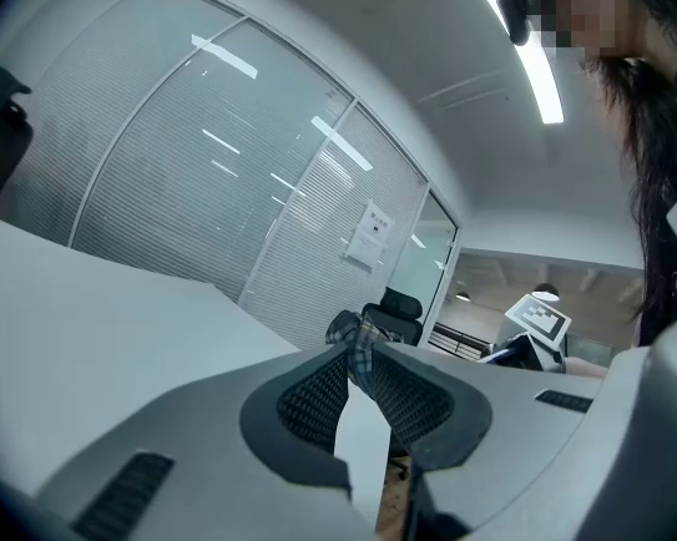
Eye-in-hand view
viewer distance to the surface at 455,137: 1.89 m
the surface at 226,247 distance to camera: 0.97 m
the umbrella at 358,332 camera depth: 0.22 m
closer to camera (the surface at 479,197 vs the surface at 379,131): The surface at 379,131
